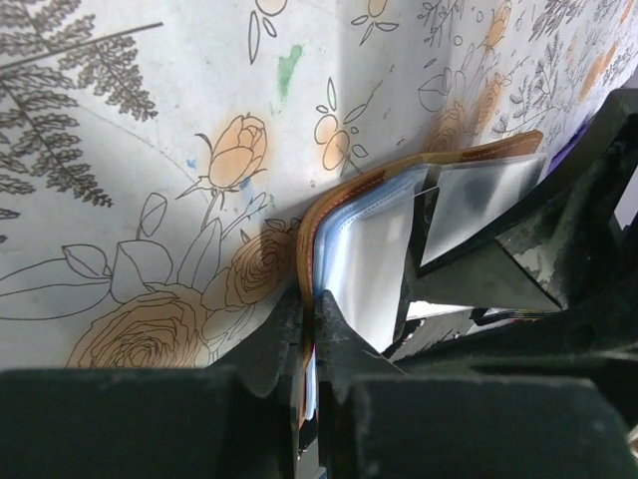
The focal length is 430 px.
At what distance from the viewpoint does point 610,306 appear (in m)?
0.122

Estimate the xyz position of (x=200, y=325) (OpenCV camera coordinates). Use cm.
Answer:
(-3.4, 2.4, 12.1)

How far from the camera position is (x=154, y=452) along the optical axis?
0.098 ft

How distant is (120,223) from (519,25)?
19.8 cm

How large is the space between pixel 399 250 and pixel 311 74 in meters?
0.092

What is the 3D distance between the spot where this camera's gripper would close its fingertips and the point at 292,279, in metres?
0.008

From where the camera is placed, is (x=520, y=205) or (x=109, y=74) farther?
(x=520, y=205)

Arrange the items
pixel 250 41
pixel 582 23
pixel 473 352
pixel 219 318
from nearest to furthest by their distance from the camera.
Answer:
pixel 250 41 < pixel 219 318 < pixel 473 352 < pixel 582 23

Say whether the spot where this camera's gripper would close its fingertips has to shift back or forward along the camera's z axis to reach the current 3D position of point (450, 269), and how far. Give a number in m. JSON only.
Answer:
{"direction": "forward", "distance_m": 0.045}

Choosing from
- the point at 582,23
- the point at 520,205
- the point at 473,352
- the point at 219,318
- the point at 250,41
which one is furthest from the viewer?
the point at 582,23

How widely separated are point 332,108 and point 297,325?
6.1 centimetres

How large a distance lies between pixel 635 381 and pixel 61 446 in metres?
0.158

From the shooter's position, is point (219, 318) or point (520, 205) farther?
point (520, 205)

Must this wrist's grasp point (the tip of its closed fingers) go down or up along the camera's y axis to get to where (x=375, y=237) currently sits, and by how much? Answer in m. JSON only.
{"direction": "up", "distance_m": 0.021}

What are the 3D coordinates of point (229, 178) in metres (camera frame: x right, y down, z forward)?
(-0.022, -0.015, 0.104)

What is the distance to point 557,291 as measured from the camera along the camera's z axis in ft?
0.624

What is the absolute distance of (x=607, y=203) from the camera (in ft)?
0.521

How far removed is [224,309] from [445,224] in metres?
0.112

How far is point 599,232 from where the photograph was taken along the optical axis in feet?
0.550

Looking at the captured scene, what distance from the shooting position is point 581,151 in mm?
158

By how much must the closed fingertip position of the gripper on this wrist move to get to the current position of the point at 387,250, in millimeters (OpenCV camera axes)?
(32, -16, 24)

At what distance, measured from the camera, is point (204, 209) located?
0.103m

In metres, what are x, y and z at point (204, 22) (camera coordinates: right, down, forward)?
(-0.022, -0.042, 0.082)

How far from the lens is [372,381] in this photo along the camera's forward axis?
34 millimetres

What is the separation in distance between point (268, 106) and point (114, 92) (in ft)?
0.124

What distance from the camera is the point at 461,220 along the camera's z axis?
200 mm
